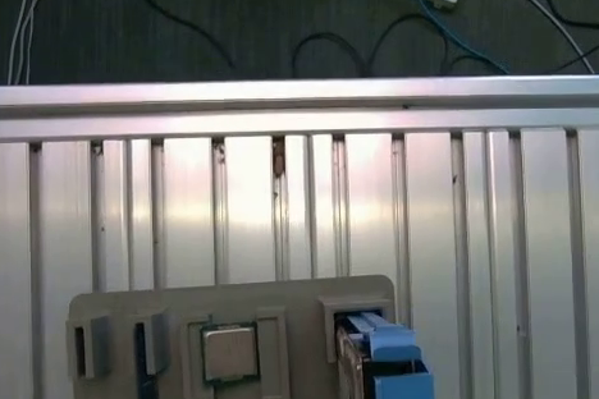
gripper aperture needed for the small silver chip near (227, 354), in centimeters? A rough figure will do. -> 3 cm
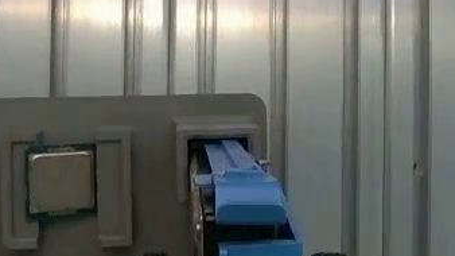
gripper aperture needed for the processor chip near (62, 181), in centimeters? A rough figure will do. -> 3 cm
